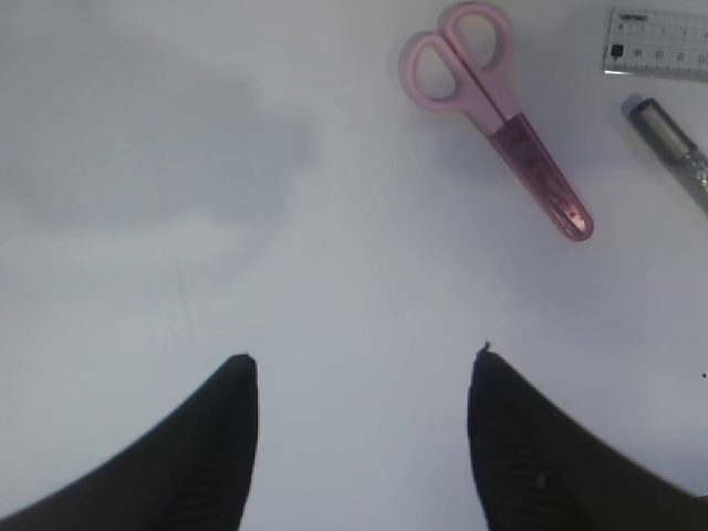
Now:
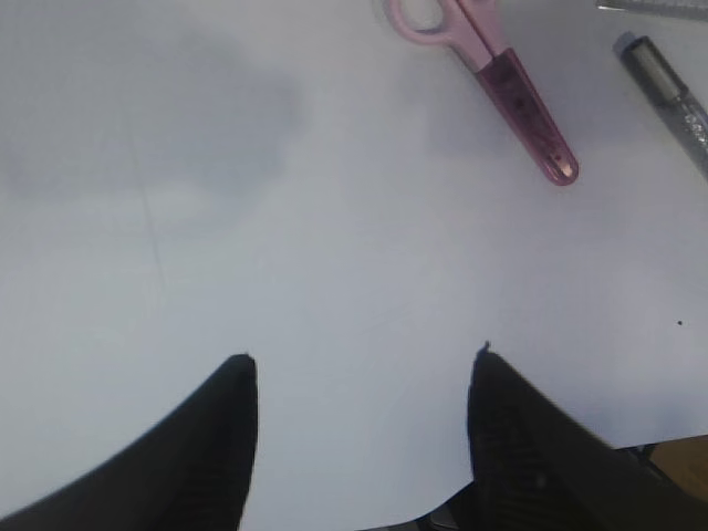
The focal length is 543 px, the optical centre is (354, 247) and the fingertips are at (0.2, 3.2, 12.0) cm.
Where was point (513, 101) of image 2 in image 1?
[526, 162]
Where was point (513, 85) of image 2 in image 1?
[525, 147]
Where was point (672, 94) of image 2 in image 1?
[681, 152]
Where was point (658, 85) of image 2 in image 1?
[667, 144]
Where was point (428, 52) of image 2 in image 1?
[441, 118]
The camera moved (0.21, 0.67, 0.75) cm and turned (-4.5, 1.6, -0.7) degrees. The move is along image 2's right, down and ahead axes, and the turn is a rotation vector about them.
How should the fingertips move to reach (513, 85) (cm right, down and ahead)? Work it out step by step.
Match in image 1: (525, 147)
Lens distortion: small
Without the rotation = (525, 147) rotated by (4.5, -1.6, 0.7) degrees = (513, 105)
Parallax in y = 105 − 85 = 20 px
Pixels from centre = 105 − 247 = -142 px
Depth = (focal length × move down − pixels from centre × move ahead) ÷ parallax = (543 × 0.67 − (-142) × 0.75) ÷ 20 = (363.81 − (-106.5)) ÷ 20 = 470.31 ÷ 20 = 23.5 cm
Right of the camera = (x − centre x) × depth ÷ focal length = (513 − 354) × 23.5 ÷ 543 = 6.9 cm
Down from the camera = (y − centre y) × depth ÷ focal length = (85 − 247) × 23.5 ÷ 543 = -7.0 cm
From the fingertips = (right, down, depth) − fingertips = (6.9, -7.0, 23.5) − (0.2, 3.2, 12.0) = (6.7, -10.2, 11.5) cm
Would the fingertips close on that exact spot? no
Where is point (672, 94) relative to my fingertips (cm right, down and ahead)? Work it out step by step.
Match in image 1: (681, 152)
Lens distortion: small
Without the rotation = (681, 152) rotated by (4.5, -1.6, 0.7) degrees = (667, 113)
Parallax in y = 113 − 94 = 19 px
Pixels from centre = 113 − 247 = -134 px
Depth = (focal length × move down − pixels from centre × move ahead) ÷ parallax = (543 × 0.67 − (-134) × 0.75) ÷ 19 = (363.81 − (-100.5)) ÷ 19 = 464.31 ÷ 19 = 24.4 cm
Right of the camera ≈ 14.1 cm
Down from the camera ≈ -6.8 cm
From the fingertips = (right, down, depth) − fingertips = (14.1, -6.8, 24.4) − (0.2, 3.2, 12.0) = (13.9, -10.0, 12.4) cm
Would the fingertips close on that exact spot? no
